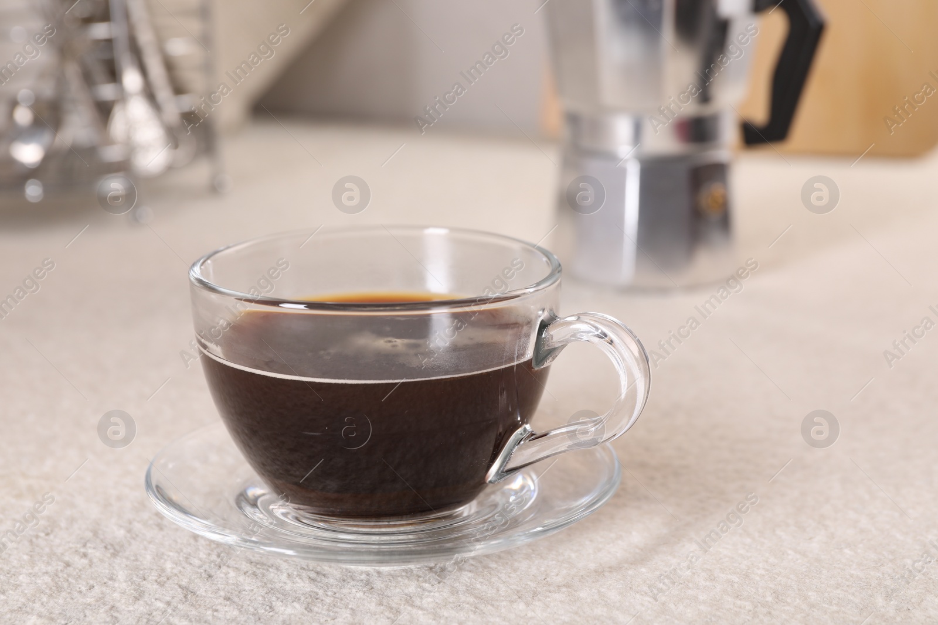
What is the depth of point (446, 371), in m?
0.546
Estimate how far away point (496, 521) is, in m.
0.557
